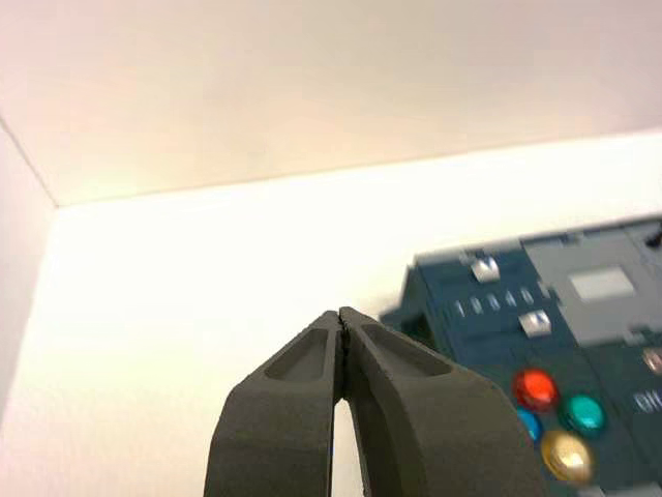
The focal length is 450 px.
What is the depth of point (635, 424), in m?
0.313
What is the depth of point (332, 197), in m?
0.561
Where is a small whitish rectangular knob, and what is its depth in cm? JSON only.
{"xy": [534, 320], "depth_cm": 35.0}
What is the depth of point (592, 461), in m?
0.300
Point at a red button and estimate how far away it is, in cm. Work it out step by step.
Location: (534, 388)
Opposite edges: (521, 404), (549, 376)
Apparent size = √((549 − 521)² + (404 − 376)²) = 40 px
Physical size ≈ 2.9 cm
Depth = focal length × physical size ÷ apparent size = 450 × 2.9 ÷ 40 = 32.6 cm
